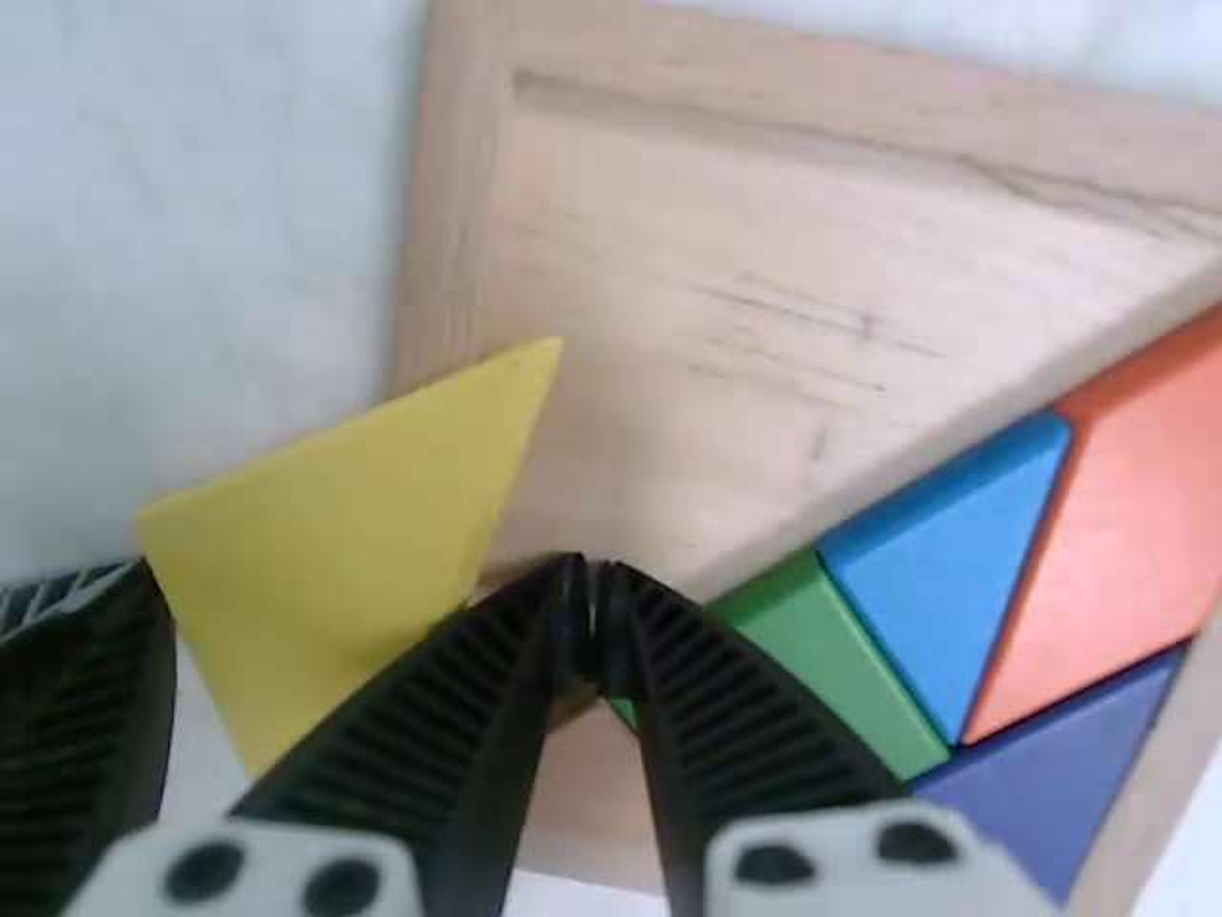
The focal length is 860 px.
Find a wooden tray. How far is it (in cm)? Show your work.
Location: (816, 258)
Edges: (406, 274), (1140, 344)
Size in pixels = √((1140 - 406)² + (344 - 274)²) = 737 px
Actual size ≈ 9.2 cm
Distance from the camera = focal length · actual size / size in pixels = 860 · 9.2 / 737 = 10.7 cm
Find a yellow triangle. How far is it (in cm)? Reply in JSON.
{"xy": [308, 564], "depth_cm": 11.4}
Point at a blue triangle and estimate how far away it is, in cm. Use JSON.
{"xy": [927, 564], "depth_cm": 11.2}
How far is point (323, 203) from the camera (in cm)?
10.5
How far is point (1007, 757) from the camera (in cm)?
12.1
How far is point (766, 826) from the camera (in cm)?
7.5
